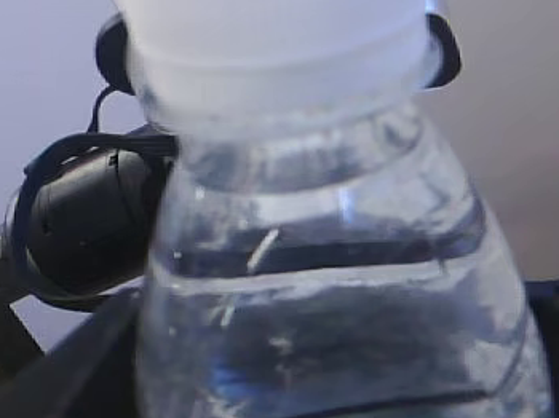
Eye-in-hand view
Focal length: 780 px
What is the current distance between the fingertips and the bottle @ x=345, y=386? 2.5cm
